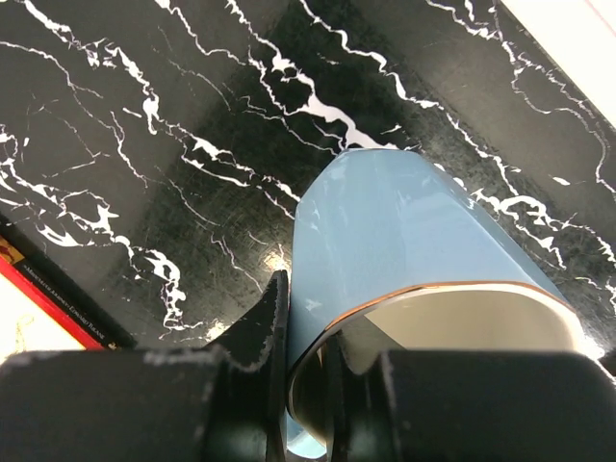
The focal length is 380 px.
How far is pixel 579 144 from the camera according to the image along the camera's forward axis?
0.213 metres

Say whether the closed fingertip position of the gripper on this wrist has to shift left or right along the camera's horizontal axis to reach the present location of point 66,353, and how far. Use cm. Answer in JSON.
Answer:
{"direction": "left", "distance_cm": 2.1}

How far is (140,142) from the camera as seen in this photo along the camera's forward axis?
0.229 metres

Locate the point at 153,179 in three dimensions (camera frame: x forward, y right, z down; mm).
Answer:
(237, -100, -35)

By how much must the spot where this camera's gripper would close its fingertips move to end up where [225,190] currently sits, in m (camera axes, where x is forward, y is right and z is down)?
(0.088, -0.052, -0.048)

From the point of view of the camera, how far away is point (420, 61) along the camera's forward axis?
0.203m

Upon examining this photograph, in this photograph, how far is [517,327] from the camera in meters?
0.115

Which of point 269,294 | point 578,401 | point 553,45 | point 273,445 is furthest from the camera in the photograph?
point 553,45

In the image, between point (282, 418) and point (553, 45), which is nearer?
point (282, 418)

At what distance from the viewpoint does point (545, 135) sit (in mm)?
213

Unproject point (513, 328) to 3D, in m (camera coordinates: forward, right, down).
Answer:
(0.117, 0.063, 0.029)

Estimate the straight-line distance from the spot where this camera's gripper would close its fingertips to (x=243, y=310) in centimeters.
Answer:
13.4

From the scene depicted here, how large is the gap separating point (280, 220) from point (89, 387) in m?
0.212

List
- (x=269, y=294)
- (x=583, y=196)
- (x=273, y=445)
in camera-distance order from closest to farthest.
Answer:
(x=273, y=445), (x=269, y=294), (x=583, y=196)

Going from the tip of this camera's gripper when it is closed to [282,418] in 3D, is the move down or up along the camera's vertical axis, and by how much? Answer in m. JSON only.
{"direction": "down", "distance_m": 0.022}

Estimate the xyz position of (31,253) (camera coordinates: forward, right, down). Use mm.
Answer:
(263, -198, 13)

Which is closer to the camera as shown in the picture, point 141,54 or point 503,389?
point 503,389

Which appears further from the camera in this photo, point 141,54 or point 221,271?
point 221,271

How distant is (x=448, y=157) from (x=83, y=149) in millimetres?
223

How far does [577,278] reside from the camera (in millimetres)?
245

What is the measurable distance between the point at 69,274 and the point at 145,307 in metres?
0.058

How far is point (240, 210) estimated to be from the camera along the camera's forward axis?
0.791 ft

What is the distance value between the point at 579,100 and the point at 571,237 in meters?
0.082

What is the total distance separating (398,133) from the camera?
217 mm

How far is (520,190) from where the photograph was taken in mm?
225

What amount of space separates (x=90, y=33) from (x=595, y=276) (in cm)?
34.0
